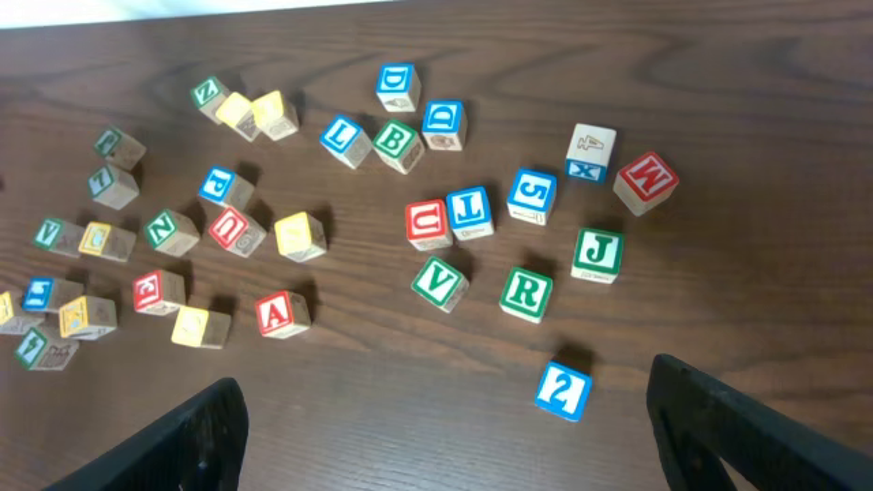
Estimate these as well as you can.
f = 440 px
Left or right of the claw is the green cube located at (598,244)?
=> right
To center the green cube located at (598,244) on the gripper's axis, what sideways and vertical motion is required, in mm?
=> 114 millimeters to the right, then 57 millimeters down
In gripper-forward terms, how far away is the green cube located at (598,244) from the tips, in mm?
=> 207 millimeters
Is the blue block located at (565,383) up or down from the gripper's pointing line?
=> down
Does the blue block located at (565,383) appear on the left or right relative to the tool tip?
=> right
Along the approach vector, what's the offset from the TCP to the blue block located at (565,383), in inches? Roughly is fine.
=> 6 inches
